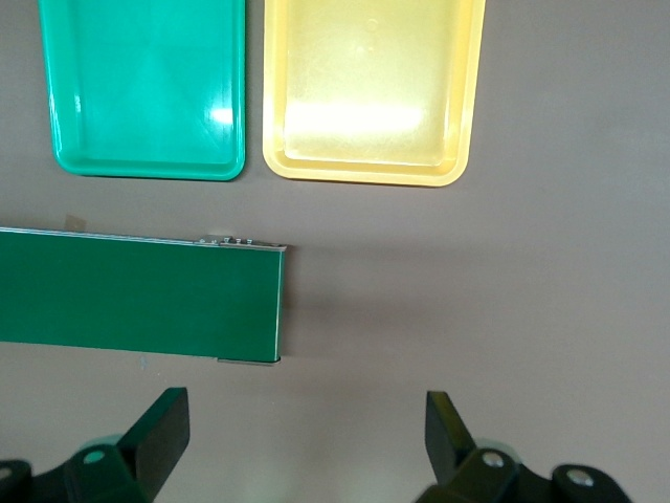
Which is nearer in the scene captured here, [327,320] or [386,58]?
[386,58]

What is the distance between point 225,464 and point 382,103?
59.6 cm

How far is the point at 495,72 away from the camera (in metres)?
0.52

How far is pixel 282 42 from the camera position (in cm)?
51.0

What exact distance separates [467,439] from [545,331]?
0.55 meters

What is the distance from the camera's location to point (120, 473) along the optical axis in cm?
10.1

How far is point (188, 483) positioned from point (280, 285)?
395mm

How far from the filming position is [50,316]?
1.713 feet

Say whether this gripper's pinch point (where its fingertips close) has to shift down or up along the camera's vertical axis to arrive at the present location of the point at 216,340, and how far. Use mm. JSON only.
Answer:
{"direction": "down", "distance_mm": 54}

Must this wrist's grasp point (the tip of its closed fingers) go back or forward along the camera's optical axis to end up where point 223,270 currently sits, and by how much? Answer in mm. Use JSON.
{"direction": "forward", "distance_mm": 347}

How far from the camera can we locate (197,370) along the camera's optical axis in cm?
61.1

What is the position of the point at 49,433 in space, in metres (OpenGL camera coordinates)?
(-0.457, -0.286, -0.636)

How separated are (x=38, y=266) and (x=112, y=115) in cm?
21.9

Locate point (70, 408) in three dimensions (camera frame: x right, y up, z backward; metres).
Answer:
(-0.418, -0.242, -0.627)

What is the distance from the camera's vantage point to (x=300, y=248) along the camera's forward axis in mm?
572

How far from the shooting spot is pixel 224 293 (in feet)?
1.70

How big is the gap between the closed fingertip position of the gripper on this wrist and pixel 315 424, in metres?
0.51

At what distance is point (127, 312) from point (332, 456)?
37.7 centimetres

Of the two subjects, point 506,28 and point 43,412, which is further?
point 43,412

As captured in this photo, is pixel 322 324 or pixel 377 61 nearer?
pixel 377 61

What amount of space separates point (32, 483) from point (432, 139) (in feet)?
1.73

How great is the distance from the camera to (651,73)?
20.42 inches

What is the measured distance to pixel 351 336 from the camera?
0.60 metres

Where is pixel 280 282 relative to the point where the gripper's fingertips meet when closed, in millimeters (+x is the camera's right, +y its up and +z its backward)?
(-63, 22, -354)

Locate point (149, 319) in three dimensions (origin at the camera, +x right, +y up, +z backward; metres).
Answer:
(-0.244, -0.085, -0.522)
